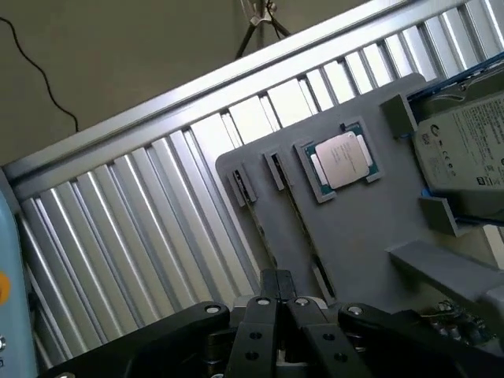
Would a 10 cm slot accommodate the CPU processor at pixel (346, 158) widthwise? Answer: Yes
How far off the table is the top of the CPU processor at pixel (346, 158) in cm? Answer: It reaches 2.4 cm.
